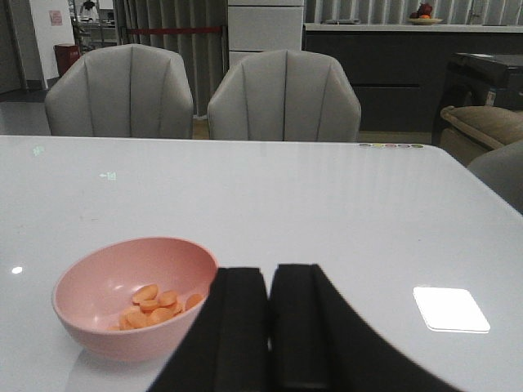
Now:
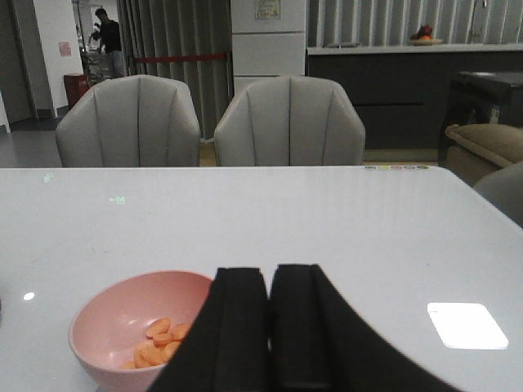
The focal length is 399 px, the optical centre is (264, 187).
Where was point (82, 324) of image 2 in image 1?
[66, 287]
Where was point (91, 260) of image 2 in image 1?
[79, 227]
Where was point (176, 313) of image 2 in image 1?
[163, 280]
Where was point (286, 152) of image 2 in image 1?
[280, 127]
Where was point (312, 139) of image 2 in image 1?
[307, 115]
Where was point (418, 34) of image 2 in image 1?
[418, 13]
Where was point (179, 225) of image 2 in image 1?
[169, 196]
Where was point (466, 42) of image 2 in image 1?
[465, 22]
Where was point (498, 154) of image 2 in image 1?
[493, 136]
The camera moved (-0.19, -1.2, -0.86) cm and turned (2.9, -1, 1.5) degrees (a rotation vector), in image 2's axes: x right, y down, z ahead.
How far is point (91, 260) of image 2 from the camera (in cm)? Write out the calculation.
Same point in image 1: (79, 227)
Lens distortion: small
Without the rotation = (79, 227) rotated by (-2.9, 1, -1.5) degrees = (88, 252)
Disparity in y = 252 − 260 = -8 px, too small to triangulate
Depth by eye ≈ 56.0 cm
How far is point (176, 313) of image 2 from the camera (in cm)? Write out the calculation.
Same point in image 1: (163, 280)
Lens distortion: small
Without the rotation = (163, 280) rotated by (-2.9, 1, -1.5) degrees = (172, 304)
Disparity in y = 304 − 313 = -9 px, too small to triangulate
Depth by eye ≈ 41.6 cm
